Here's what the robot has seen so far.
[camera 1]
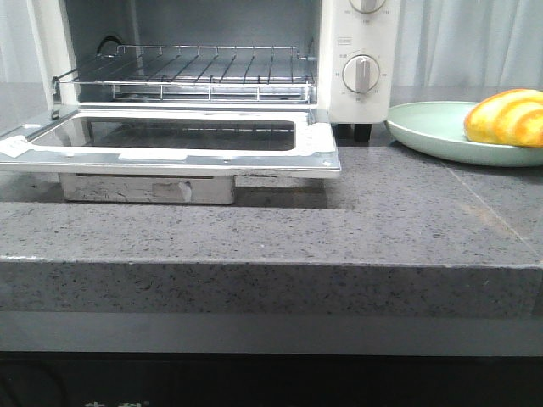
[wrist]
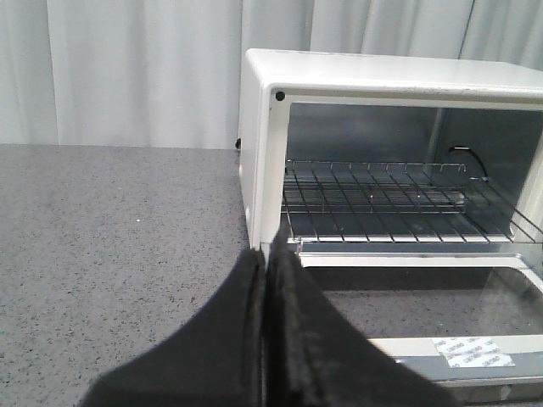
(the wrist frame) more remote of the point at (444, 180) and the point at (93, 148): the point at (93, 148)
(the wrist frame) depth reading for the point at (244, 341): 7.1cm
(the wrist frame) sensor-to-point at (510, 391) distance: 30.1cm
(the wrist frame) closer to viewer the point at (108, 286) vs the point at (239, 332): the point at (239, 332)
